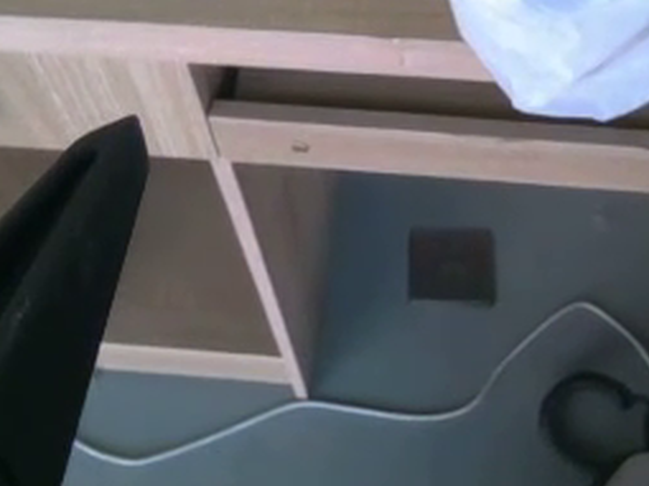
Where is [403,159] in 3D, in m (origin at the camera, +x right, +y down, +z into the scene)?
(0.048, -0.052, 0.523)

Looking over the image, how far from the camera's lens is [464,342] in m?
1.04

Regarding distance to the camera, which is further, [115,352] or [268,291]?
[115,352]

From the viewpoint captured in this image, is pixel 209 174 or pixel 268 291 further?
pixel 209 174

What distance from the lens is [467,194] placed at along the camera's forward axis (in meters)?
1.15

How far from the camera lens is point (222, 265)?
99.1cm

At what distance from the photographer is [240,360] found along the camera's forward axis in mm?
963

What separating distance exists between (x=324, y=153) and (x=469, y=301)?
0.58 meters

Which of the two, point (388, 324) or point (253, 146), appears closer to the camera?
point (253, 146)

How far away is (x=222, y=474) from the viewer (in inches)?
39.07

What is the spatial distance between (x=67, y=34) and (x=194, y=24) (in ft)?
0.22

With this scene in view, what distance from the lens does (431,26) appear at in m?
0.41

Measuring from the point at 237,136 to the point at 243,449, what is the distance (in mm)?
572

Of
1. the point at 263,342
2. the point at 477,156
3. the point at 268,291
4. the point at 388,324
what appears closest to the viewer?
the point at 477,156

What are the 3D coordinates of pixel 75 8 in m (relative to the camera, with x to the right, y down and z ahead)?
(-0.127, -0.118, 0.427)

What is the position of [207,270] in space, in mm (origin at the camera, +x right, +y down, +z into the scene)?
(-136, 33, 988)

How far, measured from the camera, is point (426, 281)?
109.0cm

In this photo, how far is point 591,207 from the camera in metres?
1.13

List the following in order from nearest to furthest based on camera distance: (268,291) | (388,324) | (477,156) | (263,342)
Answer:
(477,156), (268,291), (263,342), (388,324)

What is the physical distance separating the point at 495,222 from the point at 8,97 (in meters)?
0.74

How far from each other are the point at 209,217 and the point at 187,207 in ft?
0.10

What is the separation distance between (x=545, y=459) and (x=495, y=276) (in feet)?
0.78

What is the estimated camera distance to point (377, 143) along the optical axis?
1.679 feet
